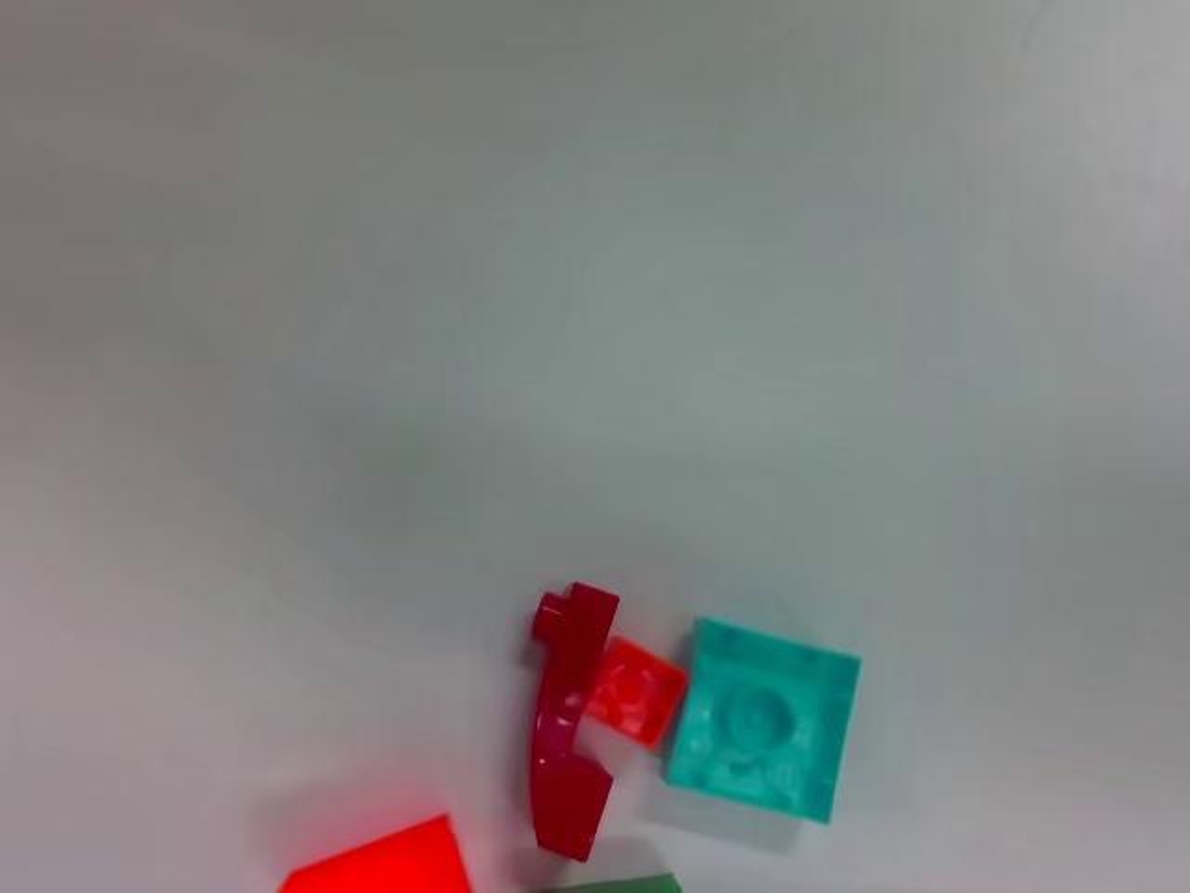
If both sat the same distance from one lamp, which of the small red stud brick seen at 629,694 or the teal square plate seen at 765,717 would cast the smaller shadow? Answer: the small red stud brick
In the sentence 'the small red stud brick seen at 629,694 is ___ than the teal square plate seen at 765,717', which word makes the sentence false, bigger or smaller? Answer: bigger
